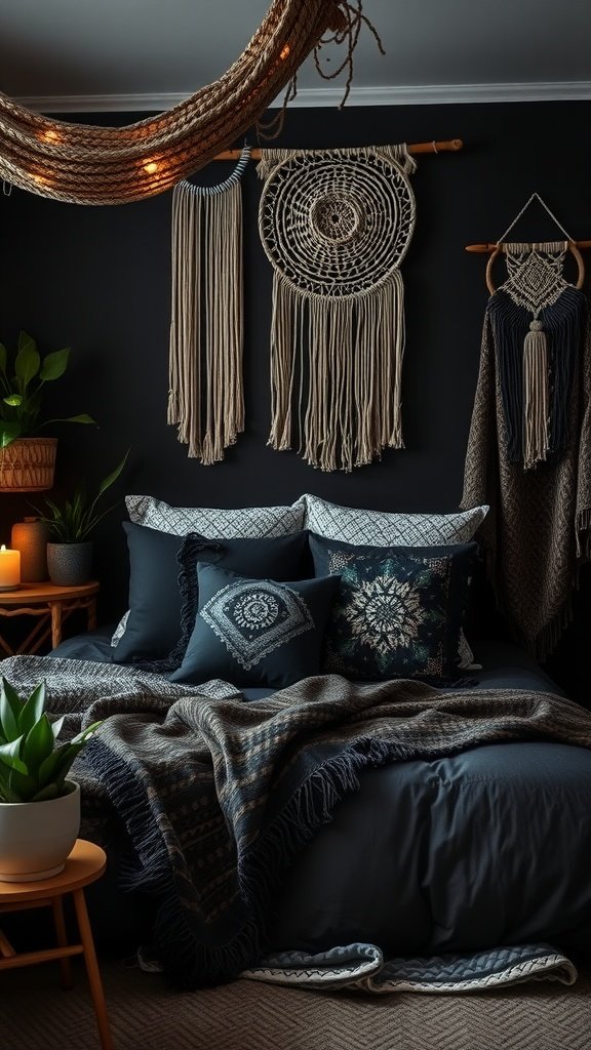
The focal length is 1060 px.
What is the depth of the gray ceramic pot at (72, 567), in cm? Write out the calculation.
Edge pixels: (46, 564), (91, 564)
Actual size ≈ 17.2 cm
Size in pixels = 91 - 46 = 45 px
Distance = focal length · actual size / size in pixels = 1060 · 17.2 / 45 = 405.2 cm
